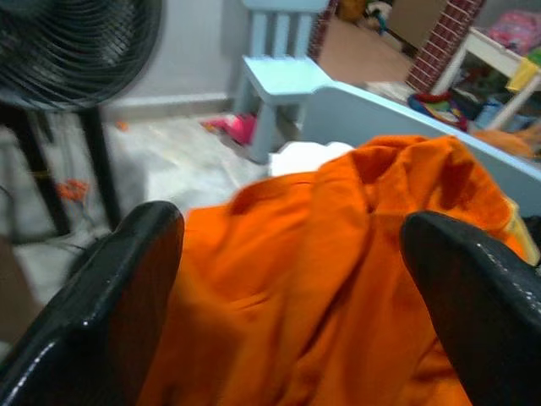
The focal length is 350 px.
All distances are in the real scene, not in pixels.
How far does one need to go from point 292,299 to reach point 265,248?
0.254 ft

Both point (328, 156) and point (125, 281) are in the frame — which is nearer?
point (125, 281)

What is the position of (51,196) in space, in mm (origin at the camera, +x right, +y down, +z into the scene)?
(-535, -13, 835)

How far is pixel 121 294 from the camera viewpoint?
61 mm

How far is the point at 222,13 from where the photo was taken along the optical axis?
3.920 feet

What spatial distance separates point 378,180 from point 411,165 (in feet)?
0.062

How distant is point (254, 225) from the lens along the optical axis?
0.818ft

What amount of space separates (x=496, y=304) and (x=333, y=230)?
0.349 feet

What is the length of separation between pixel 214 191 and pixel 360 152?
1010 mm

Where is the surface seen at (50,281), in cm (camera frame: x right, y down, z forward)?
(-55.1, 19.6, 85.4)

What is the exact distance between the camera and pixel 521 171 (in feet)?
1.373

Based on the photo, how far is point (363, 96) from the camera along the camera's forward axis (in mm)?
471

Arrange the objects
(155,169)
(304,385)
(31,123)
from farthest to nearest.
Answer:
1. (155,169)
2. (31,123)
3. (304,385)

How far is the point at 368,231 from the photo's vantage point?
0.165 meters

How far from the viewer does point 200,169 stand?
124.3cm

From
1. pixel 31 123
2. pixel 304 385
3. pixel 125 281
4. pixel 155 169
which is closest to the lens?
pixel 125 281

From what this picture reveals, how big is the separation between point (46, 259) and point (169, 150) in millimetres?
547

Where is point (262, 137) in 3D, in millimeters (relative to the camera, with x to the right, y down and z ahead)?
(-35, -234, 1245)

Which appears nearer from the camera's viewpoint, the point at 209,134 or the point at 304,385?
the point at 304,385

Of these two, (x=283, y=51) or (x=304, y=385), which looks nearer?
(x=304, y=385)

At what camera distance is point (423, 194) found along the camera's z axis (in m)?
0.176

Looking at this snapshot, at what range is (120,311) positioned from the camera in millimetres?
61

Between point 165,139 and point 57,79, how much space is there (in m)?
0.922
